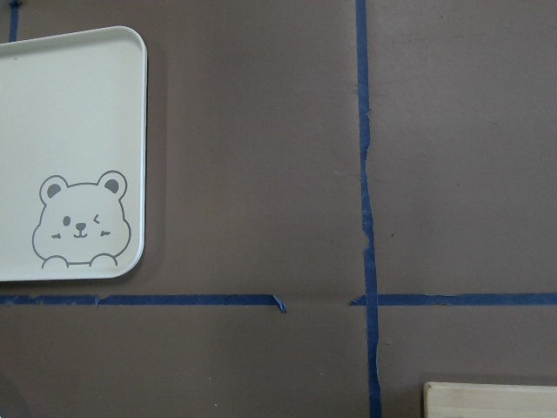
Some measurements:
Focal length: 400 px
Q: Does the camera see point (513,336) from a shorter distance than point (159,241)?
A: yes
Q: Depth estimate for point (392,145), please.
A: From the look of it, point (392,145) is 379mm from the camera.
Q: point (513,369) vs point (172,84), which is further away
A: In terms of distance to the camera, between point (513,369) and point (172,84) the larger belongs to point (172,84).
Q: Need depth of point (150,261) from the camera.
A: The distance from the camera to point (150,261) is 402mm.
